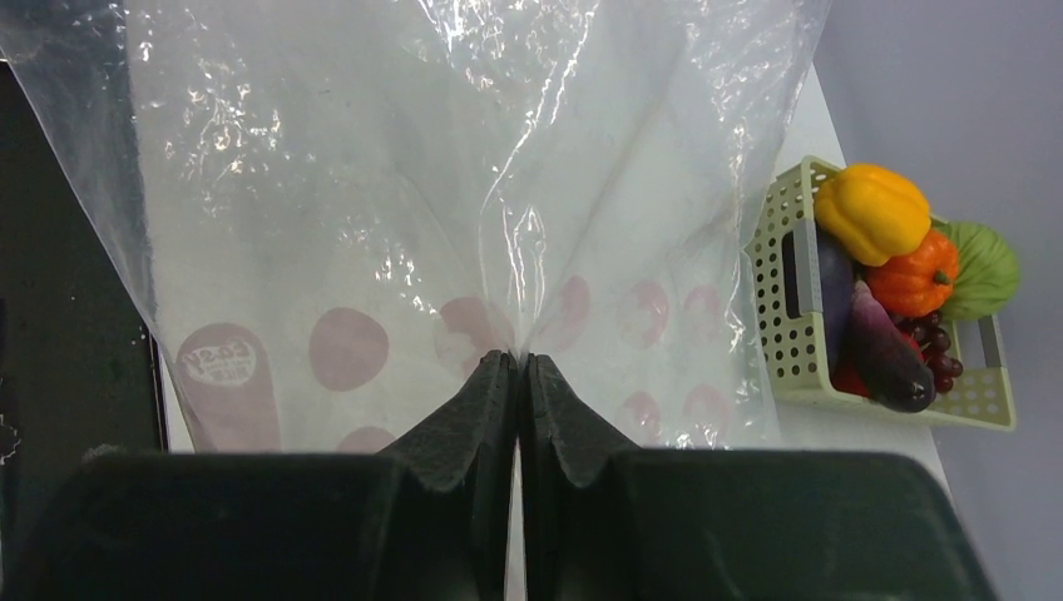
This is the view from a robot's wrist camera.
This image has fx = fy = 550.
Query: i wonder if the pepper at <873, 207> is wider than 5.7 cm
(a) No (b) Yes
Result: b
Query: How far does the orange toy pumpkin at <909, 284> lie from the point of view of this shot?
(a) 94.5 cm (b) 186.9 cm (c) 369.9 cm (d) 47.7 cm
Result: d
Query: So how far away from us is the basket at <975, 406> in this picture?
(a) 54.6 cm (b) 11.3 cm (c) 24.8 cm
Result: a
